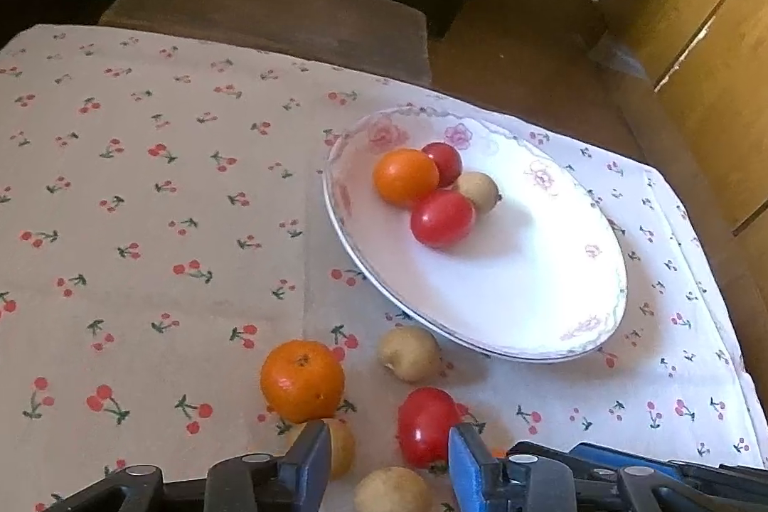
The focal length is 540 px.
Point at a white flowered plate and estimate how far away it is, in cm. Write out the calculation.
Pixel: (527, 287)
Endpoints: (339, 140), (616, 329)
Apparent size = √((616 − 339)² + (329 − 140)²) = 335 px
Physical size ≈ 18.3 cm
Depth = focal length × physical size / apparent size = 540 × 18.3 / 335 = 29.5 cm
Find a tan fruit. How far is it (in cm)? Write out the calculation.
Pixel: (409, 355)
Endpoints: (388, 331), (435, 378)
Apparent size = √((435 − 388)² + (378 − 331)²) = 66 px
Physical size ≈ 3.0 cm
Depth = focal length × physical size / apparent size = 540 × 3.0 / 66 = 24.5 cm
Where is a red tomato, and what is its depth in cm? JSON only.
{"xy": [428, 426], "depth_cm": 21.6}
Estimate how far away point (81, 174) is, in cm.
24.7
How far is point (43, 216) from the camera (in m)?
0.22
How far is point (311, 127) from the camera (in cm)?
33.4
